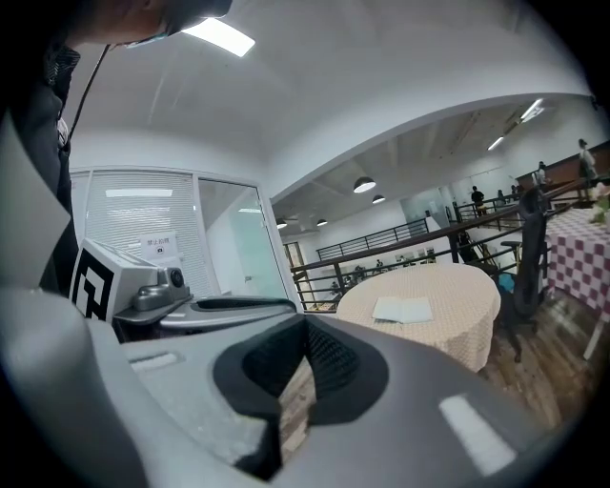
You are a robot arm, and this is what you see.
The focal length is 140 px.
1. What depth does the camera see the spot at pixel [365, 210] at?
Roughly 7.85m
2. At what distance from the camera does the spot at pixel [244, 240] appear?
Roughly 1.99m
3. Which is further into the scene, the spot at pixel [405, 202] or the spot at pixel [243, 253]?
The spot at pixel [405, 202]
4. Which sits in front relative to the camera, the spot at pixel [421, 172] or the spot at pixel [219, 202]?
The spot at pixel [219, 202]
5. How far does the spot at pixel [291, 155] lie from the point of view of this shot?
Roughly 2.09m
